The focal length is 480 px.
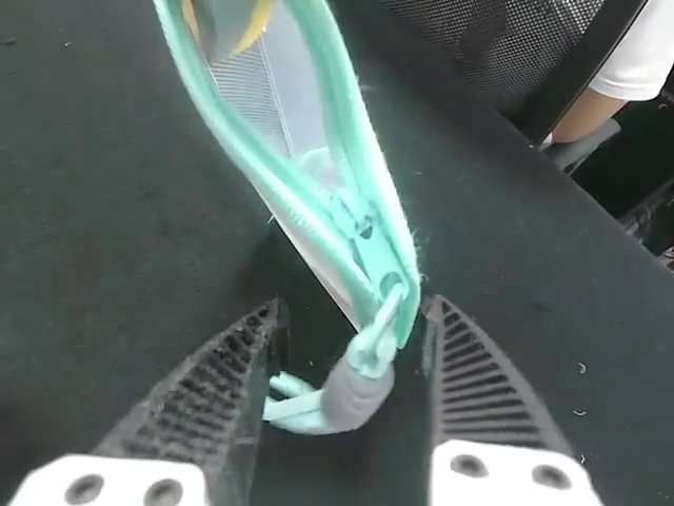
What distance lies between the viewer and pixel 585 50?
0.534 meters

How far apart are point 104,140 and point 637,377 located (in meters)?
0.401

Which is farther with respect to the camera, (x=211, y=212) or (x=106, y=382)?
(x=211, y=212)

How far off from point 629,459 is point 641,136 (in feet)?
5.282

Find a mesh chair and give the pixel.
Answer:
(495, 43)

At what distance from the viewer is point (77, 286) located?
26.3cm

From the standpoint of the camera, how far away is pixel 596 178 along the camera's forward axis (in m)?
1.738

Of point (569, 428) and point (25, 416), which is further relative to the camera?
point (569, 428)

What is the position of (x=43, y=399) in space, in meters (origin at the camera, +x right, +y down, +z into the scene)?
(-0.137, 0.073, 0.229)

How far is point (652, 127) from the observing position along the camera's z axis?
1.546 m

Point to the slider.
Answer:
[360, 216]

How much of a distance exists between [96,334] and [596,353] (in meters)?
0.322

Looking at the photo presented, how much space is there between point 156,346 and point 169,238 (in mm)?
69

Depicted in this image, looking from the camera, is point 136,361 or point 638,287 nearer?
point 136,361

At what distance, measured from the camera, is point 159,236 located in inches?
11.51

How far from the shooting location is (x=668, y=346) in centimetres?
36.0

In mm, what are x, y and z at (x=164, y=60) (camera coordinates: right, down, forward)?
(-133, -148, 383)

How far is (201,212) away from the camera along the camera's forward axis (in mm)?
311

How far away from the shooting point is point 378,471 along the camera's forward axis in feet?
0.831
